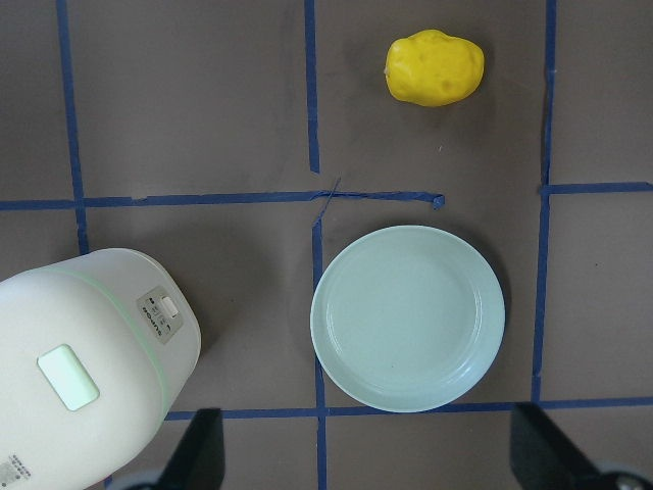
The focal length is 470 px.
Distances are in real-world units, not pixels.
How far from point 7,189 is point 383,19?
1.380 ft

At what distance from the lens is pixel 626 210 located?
0.495 meters

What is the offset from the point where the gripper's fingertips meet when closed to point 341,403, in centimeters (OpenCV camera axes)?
(0.2, 11.8, 36.7)

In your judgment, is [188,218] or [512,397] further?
[512,397]

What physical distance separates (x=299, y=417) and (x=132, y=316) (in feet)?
0.809

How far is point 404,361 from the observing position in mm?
511

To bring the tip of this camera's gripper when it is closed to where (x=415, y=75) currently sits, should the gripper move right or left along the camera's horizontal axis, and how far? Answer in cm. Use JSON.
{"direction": "right", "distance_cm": 6.6}

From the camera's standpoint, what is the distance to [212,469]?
0.134m

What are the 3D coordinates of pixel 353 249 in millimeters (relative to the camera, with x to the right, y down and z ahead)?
(25, 5, 480)

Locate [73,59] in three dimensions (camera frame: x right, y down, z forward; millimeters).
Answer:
(-253, -184, 469)

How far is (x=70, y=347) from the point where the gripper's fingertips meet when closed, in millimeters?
249

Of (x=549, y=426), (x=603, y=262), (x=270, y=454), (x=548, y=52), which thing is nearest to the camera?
(x=549, y=426)

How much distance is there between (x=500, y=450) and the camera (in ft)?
1.757

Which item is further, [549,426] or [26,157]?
[26,157]

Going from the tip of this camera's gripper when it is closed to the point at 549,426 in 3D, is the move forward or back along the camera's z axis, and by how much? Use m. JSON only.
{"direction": "back", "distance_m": 0.031}

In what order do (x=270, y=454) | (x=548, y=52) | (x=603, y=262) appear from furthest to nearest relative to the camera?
(x=270, y=454) → (x=603, y=262) → (x=548, y=52)

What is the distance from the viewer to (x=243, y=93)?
47.6 cm

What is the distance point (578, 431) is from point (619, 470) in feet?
0.237

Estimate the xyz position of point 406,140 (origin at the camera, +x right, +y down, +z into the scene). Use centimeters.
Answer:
(7.9, -10.7, 48.3)

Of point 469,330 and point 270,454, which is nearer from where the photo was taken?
point 469,330

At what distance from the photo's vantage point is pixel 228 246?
0.500 m

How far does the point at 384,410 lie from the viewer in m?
0.528

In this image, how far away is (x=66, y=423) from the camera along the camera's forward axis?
0.329 meters

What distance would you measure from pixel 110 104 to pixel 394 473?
0.501 metres

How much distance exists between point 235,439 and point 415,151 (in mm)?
372

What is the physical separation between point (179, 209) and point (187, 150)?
0.062 meters

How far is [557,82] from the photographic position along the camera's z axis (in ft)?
1.557
